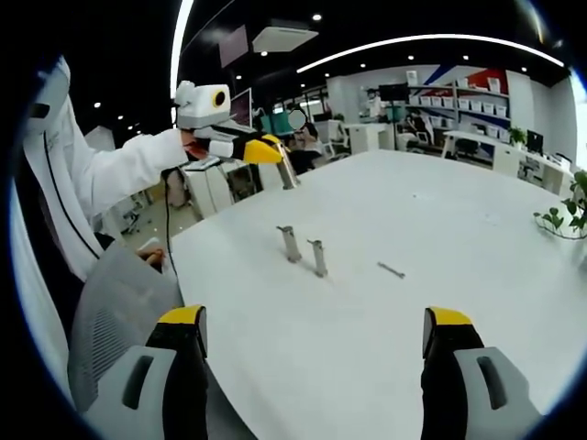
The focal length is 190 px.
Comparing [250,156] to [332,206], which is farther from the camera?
[332,206]

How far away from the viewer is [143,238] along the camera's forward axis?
240.4 centimetres

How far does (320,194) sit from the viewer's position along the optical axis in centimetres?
59.4

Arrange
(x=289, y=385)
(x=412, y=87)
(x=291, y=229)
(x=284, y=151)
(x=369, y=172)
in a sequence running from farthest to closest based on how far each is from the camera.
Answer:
1. (x=412, y=87)
2. (x=369, y=172)
3. (x=291, y=229)
4. (x=284, y=151)
5. (x=289, y=385)

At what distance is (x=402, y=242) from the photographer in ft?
1.101

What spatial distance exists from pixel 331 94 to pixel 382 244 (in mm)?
6149

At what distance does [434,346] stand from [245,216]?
21.57 inches

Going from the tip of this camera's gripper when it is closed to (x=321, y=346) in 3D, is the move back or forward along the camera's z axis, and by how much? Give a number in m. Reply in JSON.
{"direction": "forward", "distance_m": 0.073}

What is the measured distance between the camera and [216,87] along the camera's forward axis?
20.6cm

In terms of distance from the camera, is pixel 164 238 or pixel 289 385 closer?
pixel 289 385

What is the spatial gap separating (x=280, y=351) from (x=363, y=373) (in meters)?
0.103

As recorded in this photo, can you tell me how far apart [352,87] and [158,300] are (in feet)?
20.852

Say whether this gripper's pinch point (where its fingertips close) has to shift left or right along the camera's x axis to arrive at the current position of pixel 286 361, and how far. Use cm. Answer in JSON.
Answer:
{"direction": "left", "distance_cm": 2.7}

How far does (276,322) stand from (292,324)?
0.074 ft

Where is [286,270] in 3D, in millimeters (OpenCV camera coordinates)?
(-33, 81, 328)

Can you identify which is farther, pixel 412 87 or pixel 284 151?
pixel 412 87

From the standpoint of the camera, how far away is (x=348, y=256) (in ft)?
1.093

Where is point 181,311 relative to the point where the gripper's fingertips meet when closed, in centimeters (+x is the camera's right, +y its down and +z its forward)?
(-7.5, -1.2, -4.0)

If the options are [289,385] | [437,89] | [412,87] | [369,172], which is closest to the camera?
[289,385]

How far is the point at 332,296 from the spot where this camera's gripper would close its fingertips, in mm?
149

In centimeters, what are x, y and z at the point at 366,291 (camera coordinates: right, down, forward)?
(8.8, 9.8, 26.1)

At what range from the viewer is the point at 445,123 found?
11.043ft

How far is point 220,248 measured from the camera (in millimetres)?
424

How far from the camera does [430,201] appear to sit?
0.448 meters

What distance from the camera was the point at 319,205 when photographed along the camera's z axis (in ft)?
1.728

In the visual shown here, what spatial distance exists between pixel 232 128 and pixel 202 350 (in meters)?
0.289

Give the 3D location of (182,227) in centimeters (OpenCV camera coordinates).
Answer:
(-181.4, 5.8, 244.1)
